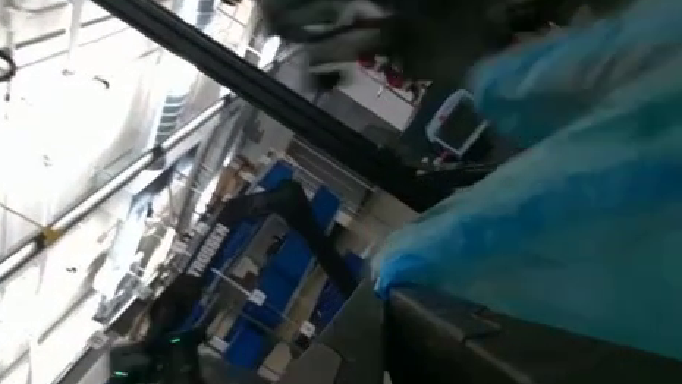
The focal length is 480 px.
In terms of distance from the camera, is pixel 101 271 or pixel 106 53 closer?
pixel 106 53

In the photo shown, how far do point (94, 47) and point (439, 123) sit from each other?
9.048ft

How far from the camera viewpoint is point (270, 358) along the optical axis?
11.766 feet

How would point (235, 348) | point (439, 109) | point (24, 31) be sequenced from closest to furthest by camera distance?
point (439, 109), point (24, 31), point (235, 348)

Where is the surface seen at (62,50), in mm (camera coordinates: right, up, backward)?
(-1973, 999, -3365)

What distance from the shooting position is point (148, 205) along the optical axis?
15.231 ft

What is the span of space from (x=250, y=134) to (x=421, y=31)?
188.80 inches

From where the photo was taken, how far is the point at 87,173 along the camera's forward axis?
4376mm

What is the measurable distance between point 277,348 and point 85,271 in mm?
2235

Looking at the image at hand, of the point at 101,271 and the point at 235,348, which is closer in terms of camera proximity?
the point at 235,348

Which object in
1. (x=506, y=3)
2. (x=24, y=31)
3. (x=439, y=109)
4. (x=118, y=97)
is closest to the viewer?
(x=506, y=3)

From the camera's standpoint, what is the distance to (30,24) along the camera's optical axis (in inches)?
120.88

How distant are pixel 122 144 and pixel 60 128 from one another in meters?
0.93

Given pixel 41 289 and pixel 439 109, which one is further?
pixel 41 289

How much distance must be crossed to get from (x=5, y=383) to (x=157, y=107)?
114.41 inches

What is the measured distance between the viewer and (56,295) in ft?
14.55

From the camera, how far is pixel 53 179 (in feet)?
13.06

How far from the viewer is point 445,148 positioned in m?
2.57

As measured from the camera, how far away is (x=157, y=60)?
176.65 inches

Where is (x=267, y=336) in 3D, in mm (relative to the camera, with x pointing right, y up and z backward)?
(-567, -1118, -3610)

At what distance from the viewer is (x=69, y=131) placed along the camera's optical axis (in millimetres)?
3860

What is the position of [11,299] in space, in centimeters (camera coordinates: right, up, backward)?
(-294.3, -96.1, -411.4)

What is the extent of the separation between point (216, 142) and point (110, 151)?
3.299 feet
